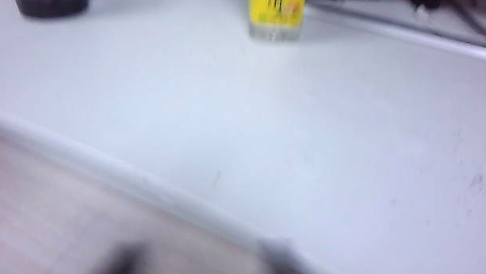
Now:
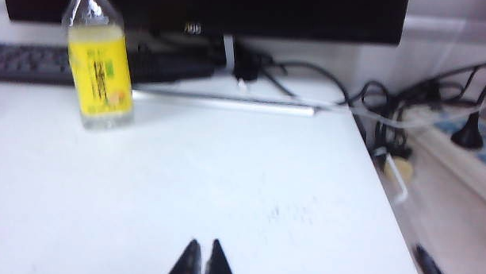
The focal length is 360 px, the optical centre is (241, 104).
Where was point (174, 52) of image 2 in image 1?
out of view
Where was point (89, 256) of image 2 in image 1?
[271, 176]
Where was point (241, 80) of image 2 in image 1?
[422, 7]
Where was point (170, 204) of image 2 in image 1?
[349, 140]
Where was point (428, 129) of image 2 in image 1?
out of view
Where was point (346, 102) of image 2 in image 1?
out of view
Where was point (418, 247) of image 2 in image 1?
out of view
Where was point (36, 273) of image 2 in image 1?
[222, 181]
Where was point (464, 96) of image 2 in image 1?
out of view
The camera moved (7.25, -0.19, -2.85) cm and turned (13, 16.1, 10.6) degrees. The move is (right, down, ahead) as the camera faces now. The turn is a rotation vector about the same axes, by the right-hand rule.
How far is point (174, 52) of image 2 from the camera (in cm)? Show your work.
Match in image 1: out of view, so can't triangulate
Estimated depth ≈ 56.2 cm
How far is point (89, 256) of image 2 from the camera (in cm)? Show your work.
Match in image 1: (271, 176)
Lens distortion: small
Corrected for the turn = (271, 176) rotated by (-13, -16.1, -10.6) degrees = (190, 270)
Shift in x = 190 − 89 = 101 px
Pixels from centre = 190 − 241 = -51 px
Depth = (focal length × move right − pixels from centre × move ahead) / shift = (360 × 7.25 − (-51) × (-2.85)) / 101 = (2610 − 145.35) / 101 = 2464.65 / 101 = 24.4 cm
